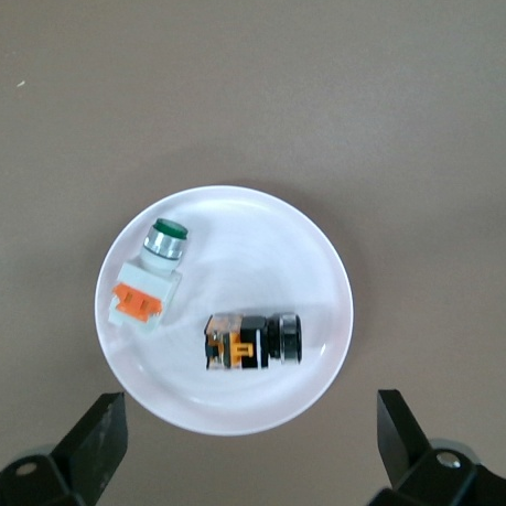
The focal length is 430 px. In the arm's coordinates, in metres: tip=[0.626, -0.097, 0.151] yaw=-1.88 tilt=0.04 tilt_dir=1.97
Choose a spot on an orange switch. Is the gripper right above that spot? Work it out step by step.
Orange switch: at (251, 342)
Going straight down, the gripper lands at: (269, 293)
Error right in the image ≈ -0.011 m
Error up in the image ≈ -0.025 m
Image right, in the arm's axes = (cos(yaw), sin(yaw)) = (cos(-1.88), sin(-1.88)) = (-0.304, -0.953)
Image up, in the arm's axes = (-sin(yaw), cos(yaw)) = (0.953, -0.304)
Move = error right · image right + error up · image up = -0.011 · (-0.304, -0.953) + (-0.025) · (0.953, -0.304) = (-0.020, 0.018) m
Goal = tip + move = (0.626, -0.097) + (-0.020, 0.018) = (0.606, -0.079) m
Length of the move = √((-0.020)² + 0.018²) = 0.027 m
Lined up (within 0.02 m)? 0.027 ≥ 0.02, so no
